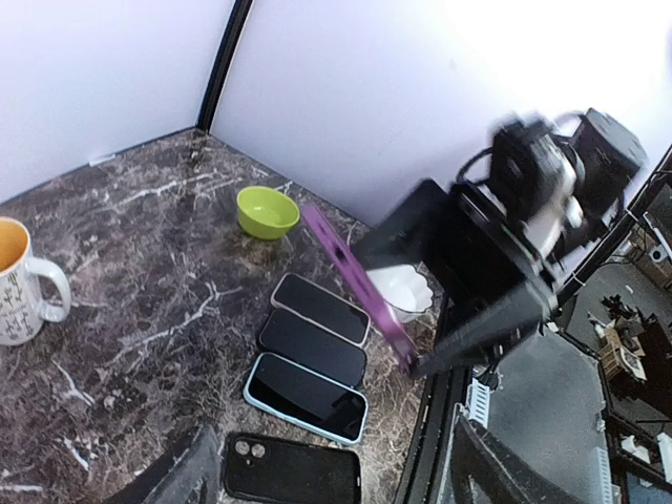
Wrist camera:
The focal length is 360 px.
1. How far from the camera would you say the lime-green bowl located at (266, 210) is? [mm]
649 mm from the camera.
2. At what distance from the camera does the mug located at (26, 281) appear? [mm]
270 mm or so.
3. Give me the depth of the spot at (307, 189). [mm]
I'd estimate 885 mm.
4. What depth would a depth sensor at the camera report for the spot at (460, 340)? [mm]
I'd say 171 mm.
